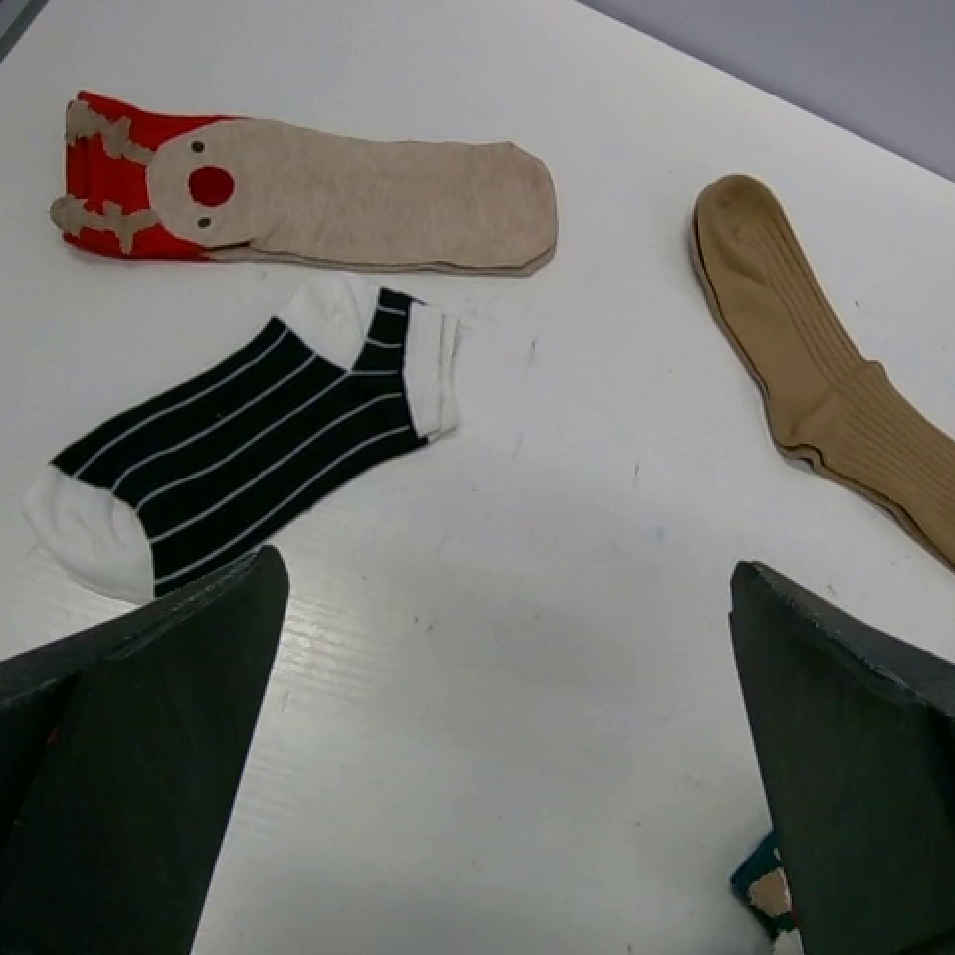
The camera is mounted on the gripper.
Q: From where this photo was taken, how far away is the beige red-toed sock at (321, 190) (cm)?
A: 40.0 cm
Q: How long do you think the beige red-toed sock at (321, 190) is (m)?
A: 0.243 m
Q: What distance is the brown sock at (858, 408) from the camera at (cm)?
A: 45.7 cm
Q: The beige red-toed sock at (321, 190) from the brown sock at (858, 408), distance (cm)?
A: 32.4 cm
